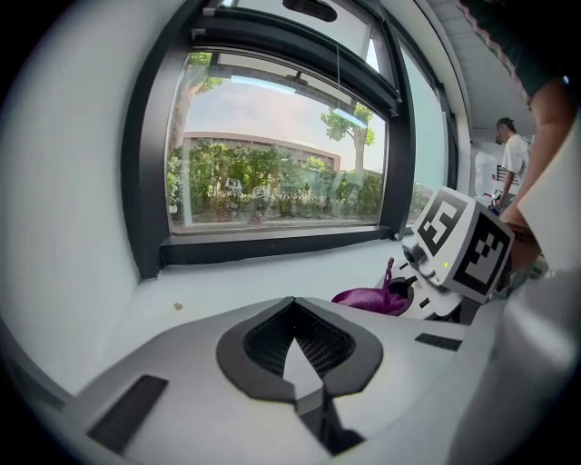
Q: checking depth order, the spot at (181, 302) or the low building at pixel (265, 143) nearer the camera?
A: The spot at (181, 302)
Q: Which is further off, the spot at (200, 303) or the spot at (191, 122)?
A: The spot at (191, 122)
Q: What's the camera's distance to the spot at (244, 193), in centimetres? Round it.
A: Around 37 cm
Q: Give me the range from the camera to the spot at (188, 208). Answer in centimetres. Round it.
A: Around 32 cm
Q: Could you tell me how far apart the low building at pixel (265, 143) and the spot at (188, 208) really are, in centimetres? Round it.
A: Around 28 cm
Q: Answer this for the image: the spot at (320, 346) closer to the camera than the spot at (344, 221)? Write 1 for yes and 0 for no.
A: 1
Q: Kindly provide the distance between the spot at (200, 303) and the spot at (244, 193). Answer in centimetres. Round it.
A: Around 30 cm
